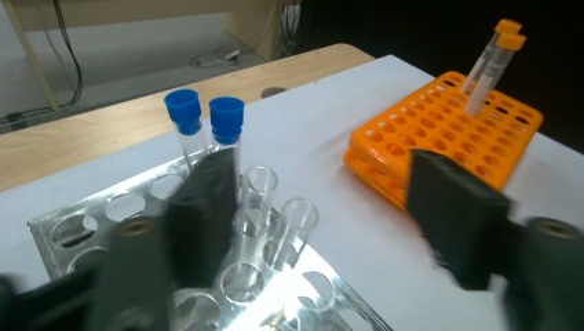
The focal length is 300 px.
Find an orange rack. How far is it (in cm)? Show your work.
Pixel: (484, 141)
Opposite edges: (387, 110), (506, 181)
Span in pixels = sqrt((506 - 387)**2 + (181 - 110)**2) = 139 px
Actual span ~ 12.4 cm
Depth = focal length * actual span / span in pixels = 300 * 12.4 / 139 = 26.8 cm
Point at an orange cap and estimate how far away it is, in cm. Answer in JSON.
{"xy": [510, 42], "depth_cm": 28.1}
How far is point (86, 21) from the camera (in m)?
1.166
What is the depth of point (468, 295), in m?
0.228
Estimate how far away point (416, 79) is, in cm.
47.8
